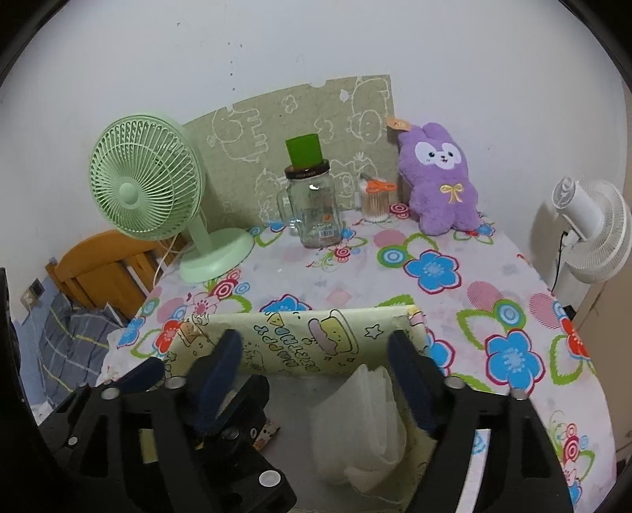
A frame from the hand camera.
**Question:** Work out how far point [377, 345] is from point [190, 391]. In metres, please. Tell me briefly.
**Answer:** A straight line from point [377, 345] to point [190, 391] would be 0.142 metres long.

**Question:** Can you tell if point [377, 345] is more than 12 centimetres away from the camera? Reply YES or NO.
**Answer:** YES.

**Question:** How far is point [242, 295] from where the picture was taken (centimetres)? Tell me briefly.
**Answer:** Point [242, 295] sits 36.5 centimetres from the camera.

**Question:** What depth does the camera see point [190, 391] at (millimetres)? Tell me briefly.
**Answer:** From the viewpoint of this photo, point [190, 391] is 68 millimetres away.

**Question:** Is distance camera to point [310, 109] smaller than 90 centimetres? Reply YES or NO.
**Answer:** YES.

